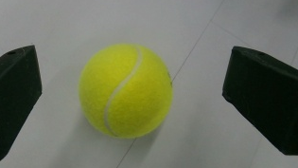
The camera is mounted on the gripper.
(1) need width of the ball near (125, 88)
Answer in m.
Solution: roughly 0.061 m
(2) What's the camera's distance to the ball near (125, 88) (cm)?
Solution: Estimated at 11.8 cm.
